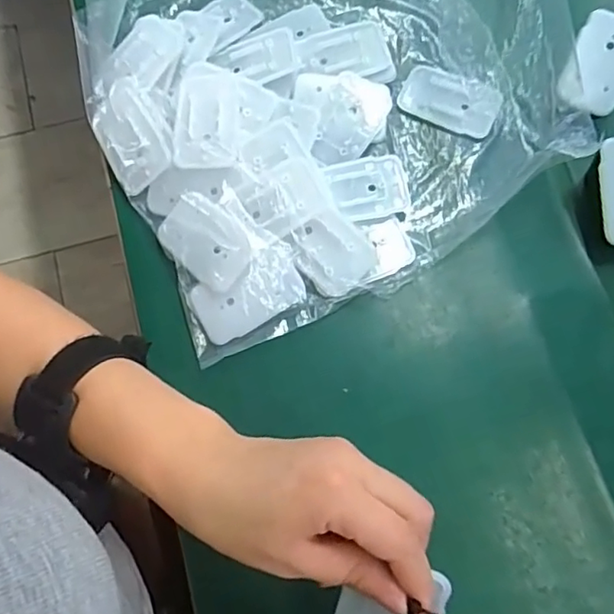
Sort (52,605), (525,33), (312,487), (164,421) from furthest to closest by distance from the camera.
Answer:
(525,33) → (164,421) → (312,487) → (52,605)

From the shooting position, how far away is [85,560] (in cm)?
23.1

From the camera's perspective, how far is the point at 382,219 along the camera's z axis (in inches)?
15.43

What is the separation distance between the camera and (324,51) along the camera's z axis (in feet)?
1.384

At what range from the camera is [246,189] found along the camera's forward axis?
0.383 m

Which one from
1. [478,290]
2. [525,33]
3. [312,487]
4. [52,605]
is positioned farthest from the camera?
[478,290]

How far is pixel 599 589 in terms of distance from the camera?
326 mm

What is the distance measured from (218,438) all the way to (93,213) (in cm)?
99.4

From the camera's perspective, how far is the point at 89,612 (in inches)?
8.58

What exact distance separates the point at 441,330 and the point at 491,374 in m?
0.041

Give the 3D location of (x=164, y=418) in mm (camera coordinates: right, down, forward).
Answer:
(-70, 54, 286)

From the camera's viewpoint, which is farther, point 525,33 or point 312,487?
point 525,33

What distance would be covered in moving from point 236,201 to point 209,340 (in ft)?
0.297

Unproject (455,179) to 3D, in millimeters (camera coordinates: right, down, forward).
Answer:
(102, -88, 404)

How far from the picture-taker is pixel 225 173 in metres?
0.389

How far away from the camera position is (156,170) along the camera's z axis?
394 mm

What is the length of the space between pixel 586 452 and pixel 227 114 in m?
0.313

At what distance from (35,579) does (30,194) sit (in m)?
1.127

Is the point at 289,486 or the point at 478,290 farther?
the point at 478,290

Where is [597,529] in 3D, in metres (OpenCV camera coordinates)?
(0.166, 0.128, 0.337)

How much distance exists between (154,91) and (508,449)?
0.334m

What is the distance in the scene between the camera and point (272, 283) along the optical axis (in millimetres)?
368

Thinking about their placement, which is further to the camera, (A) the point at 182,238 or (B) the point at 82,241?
(B) the point at 82,241
